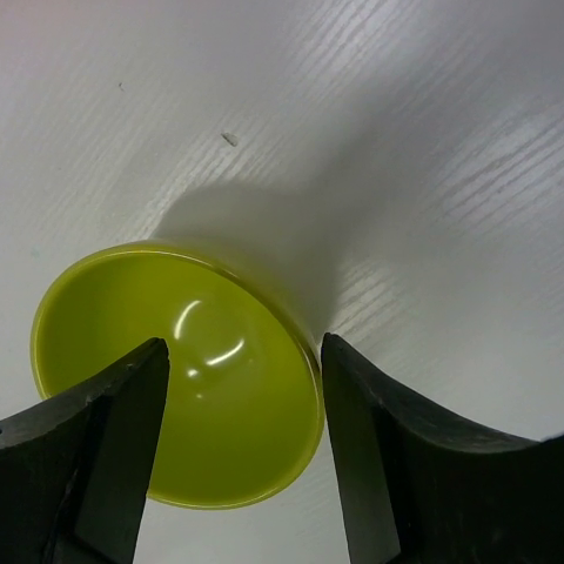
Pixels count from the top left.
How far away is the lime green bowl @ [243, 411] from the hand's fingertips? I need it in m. 0.068 metres
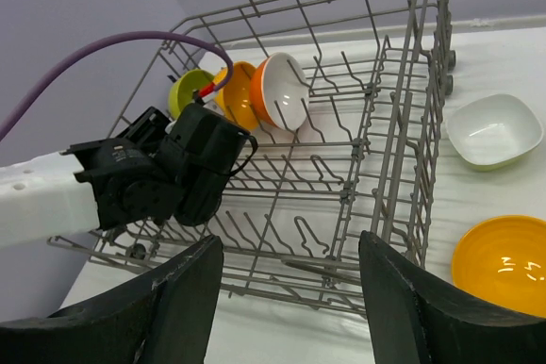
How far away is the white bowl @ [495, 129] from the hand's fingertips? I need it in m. 0.441 metres
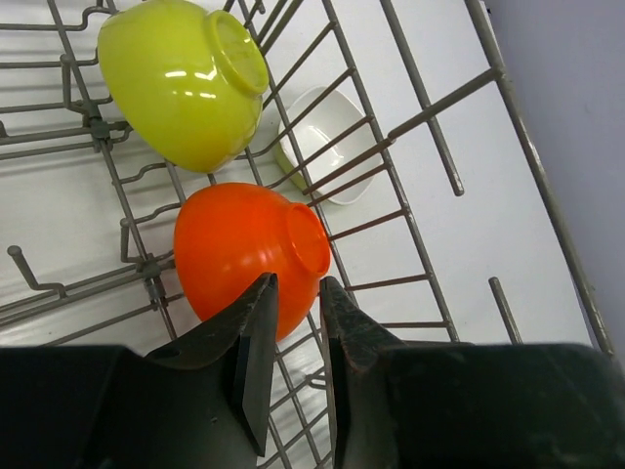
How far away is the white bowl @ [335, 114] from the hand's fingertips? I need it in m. 0.271 metres
